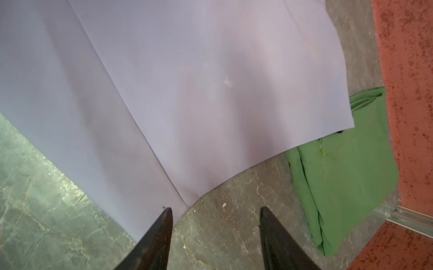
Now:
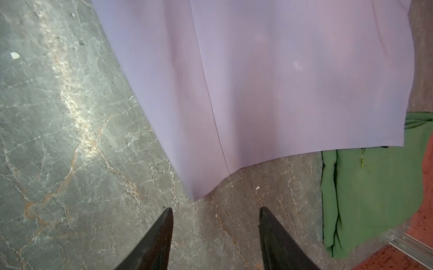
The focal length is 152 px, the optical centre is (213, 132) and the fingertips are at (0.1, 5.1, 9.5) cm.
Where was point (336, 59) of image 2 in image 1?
[266, 63]
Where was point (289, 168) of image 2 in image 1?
[253, 176]
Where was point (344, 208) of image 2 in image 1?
[319, 202]
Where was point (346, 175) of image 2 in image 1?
[312, 168]
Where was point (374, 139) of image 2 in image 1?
[326, 127]
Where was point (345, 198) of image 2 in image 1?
[318, 192]
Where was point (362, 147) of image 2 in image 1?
[317, 138]
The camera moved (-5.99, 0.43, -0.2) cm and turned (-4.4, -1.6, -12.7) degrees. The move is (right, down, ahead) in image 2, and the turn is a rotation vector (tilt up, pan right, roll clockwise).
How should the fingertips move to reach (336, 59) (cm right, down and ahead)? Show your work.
Same point in image 1: (266, 63)
Lens distortion: small
With the camera's turn undone = (266, 63) rotated by (4.4, 1.6, 12.7) degrees = (289, 62)
Shift in x = 289 - 336 = -47 px
Pixels from centre = 289 - 213 = 76 px
Depth = (focal length × move right - pixels from centre × move ahead) / shift = (152 × (-5.99) - 76 × (-0.2)) / (-47) = (-910.48 - (-15.2)) / (-47) = -895.28 / (-47) = 19.0 cm
Right of the camera ≈ 15.4 cm
Down from the camera ≈ -8.5 cm
Offset = (right, down, depth) - fingertips = (15.4, -8.5, 19.0) - (0.1, 5.1, 9.5) = (15.3, -13.6, 9.5) cm
Between the fingers? no
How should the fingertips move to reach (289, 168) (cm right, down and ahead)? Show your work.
Same point in image 1: (253, 176)
Lens distortion: small
With the camera's turn undone = (253, 176) rotated by (4.4, 1.6, 12.7) degrees = (247, 172)
Shift in x = 247 - 289 = -42 px
Pixels from centre = 247 - 213 = 34 px
Depth = (focal length × move right - pixels from centre × move ahead) / shift = (152 × (-5.99) - 34 × (-0.2)) / (-42) = (-910.48 - (-6.8)) / (-42) = -903.68 / (-42) = 21.5 cm
Right of the camera ≈ 10.7 cm
Down from the camera ≈ 4.8 cm
Offset = (right, down, depth) - fingertips = (10.7, 4.8, 21.5) - (0.1, 5.1, 9.5) = (10.6, -0.3, 12.0) cm
Between the fingers? no
